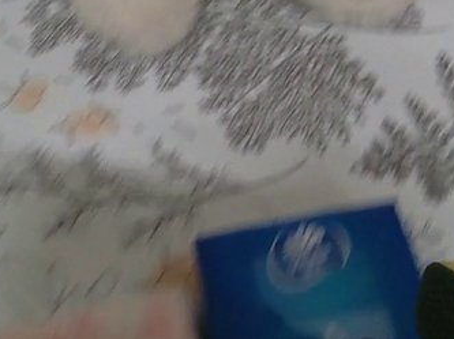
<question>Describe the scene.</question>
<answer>A blue rectangular item with a pale round emblem lies over a white surface patterned with grey leafy shapes and touches of orange. A dark object shows at the right edge, and pale, blurred shapes appear at the top. The whole picture is blurred.</answer>
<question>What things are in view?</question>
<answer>A blue item with a pale emblem, a white surface with a grey leafy pattern, and a dark object at the right edge are in view.</answer>
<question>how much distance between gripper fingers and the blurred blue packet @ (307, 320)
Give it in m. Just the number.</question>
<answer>0.05</answer>
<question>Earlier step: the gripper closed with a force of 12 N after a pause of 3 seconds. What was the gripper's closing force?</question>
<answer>The gripper closed with a force of 12 N.</answer>
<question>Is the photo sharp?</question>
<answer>No, it's blurry.</answer>
